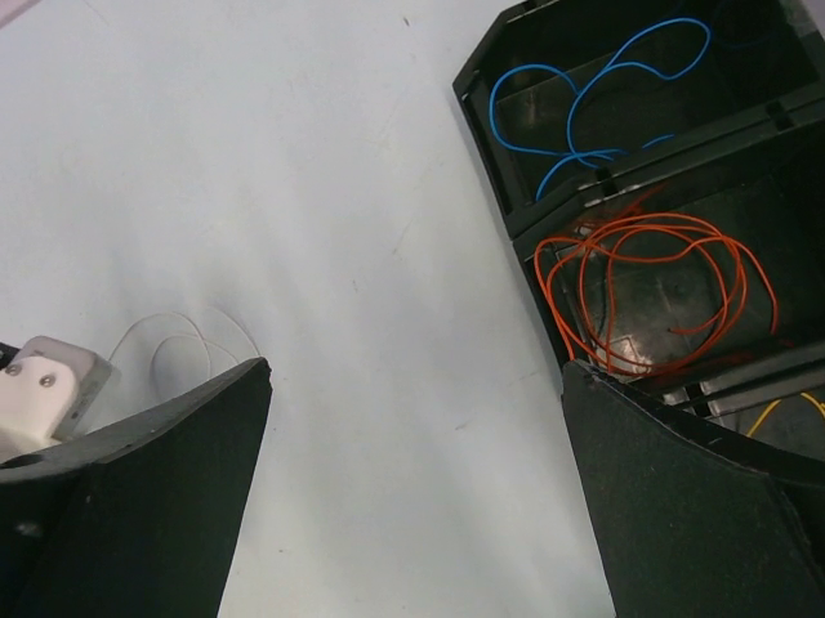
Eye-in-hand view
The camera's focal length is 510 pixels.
With the gripper as reference, the black plastic tray seen at (761, 70) sits to the right.
The estimated depth of the black plastic tray seen at (761, 70) from the camera is 11.5 in.
